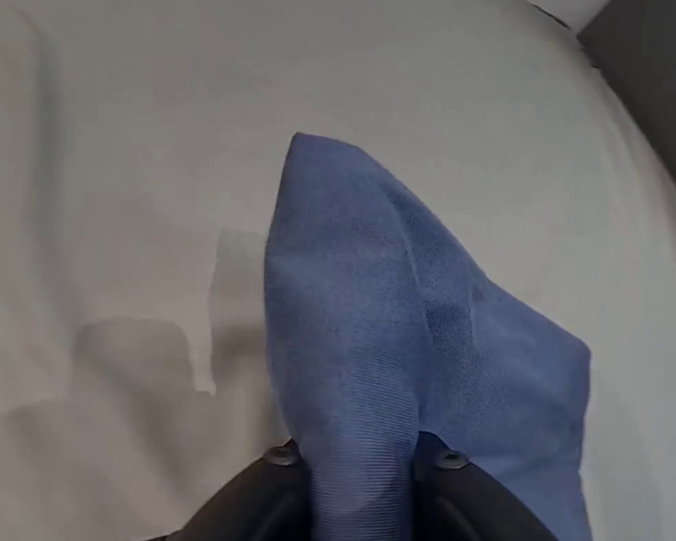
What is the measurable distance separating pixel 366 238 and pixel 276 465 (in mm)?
70

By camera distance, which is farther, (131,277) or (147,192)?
(147,192)

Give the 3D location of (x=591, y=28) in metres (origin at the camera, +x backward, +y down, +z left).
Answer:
(-1.038, -0.867, -0.885)

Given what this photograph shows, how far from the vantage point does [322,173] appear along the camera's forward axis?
0.418ft

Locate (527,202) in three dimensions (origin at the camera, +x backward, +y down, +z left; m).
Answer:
(-0.349, -0.065, -0.182)

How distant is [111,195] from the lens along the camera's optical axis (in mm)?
186

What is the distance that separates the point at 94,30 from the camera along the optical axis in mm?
225

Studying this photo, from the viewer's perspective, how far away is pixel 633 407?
0.287 metres

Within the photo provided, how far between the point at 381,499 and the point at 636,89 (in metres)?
1.328

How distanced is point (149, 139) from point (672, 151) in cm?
117.2

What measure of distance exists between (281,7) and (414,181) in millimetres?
225

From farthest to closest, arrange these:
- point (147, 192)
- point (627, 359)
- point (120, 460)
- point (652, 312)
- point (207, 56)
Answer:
point (652, 312)
point (627, 359)
point (207, 56)
point (147, 192)
point (120, 460)

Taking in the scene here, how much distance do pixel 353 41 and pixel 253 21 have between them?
105 mm

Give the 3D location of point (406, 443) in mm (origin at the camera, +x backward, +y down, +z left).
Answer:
(-96, 45, -17)

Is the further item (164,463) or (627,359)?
(627,359)

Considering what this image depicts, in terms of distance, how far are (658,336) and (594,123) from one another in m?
0.448

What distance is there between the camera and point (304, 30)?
1.070 ft

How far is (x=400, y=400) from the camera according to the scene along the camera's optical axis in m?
0.103

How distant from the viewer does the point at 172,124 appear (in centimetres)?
22.0

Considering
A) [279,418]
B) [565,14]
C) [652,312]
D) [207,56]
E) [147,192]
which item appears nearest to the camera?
[279,418]

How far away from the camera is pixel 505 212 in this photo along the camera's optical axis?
0.323 meters

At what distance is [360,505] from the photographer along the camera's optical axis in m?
0.084
